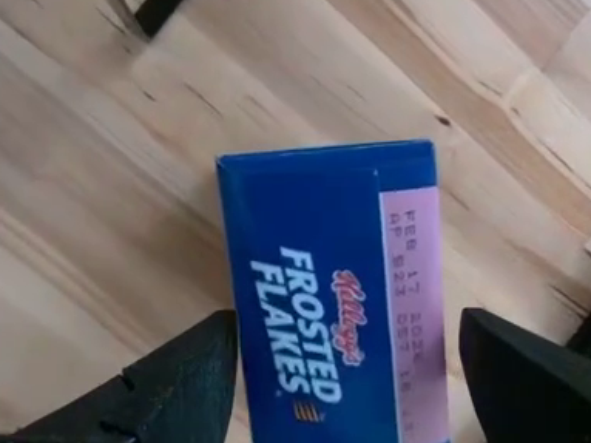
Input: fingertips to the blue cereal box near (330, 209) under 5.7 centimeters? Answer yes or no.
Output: yes
